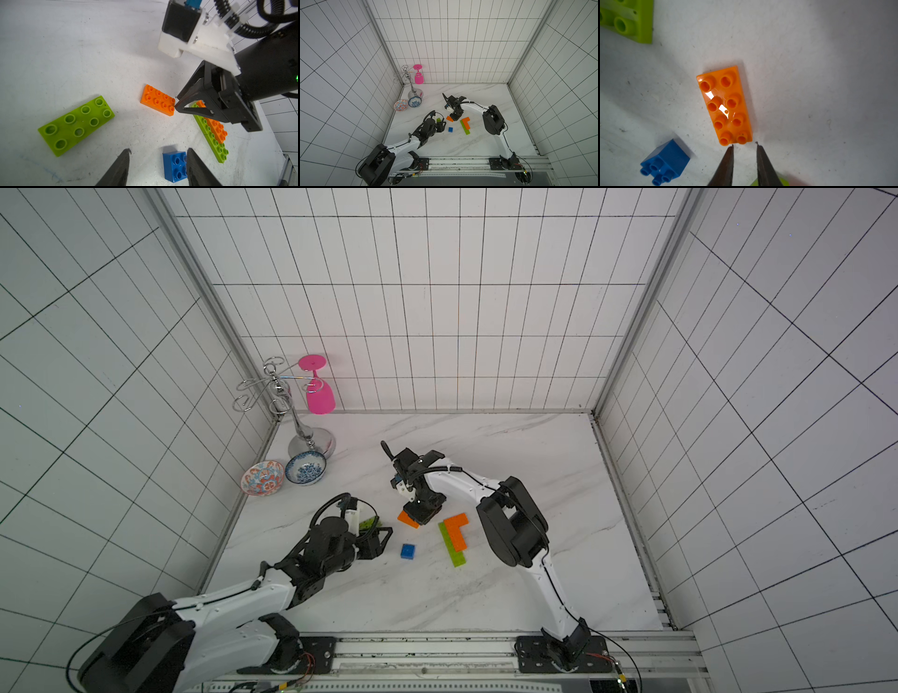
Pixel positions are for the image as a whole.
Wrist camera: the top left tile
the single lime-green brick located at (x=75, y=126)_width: 3.0 centimetres
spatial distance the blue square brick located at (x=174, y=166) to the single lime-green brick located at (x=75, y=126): 13.3 centimetres
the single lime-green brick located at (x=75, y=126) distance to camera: 11.0 centimetres
